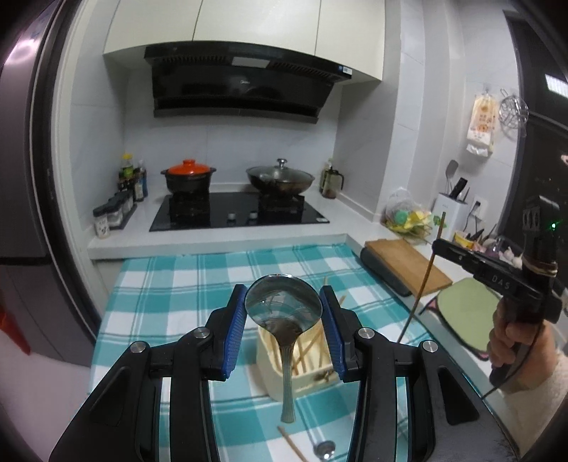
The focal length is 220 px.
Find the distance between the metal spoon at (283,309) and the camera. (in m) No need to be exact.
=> 0.10 metres.
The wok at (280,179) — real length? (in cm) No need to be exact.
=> 30 centimetres.
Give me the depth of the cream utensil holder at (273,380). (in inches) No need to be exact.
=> 12 inches.
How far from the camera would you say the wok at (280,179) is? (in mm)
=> 890 millimetres.
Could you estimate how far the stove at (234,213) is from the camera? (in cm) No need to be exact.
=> 85 centimetres.
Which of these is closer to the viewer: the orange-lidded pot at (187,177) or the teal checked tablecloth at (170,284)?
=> The teal checked tablecloth.
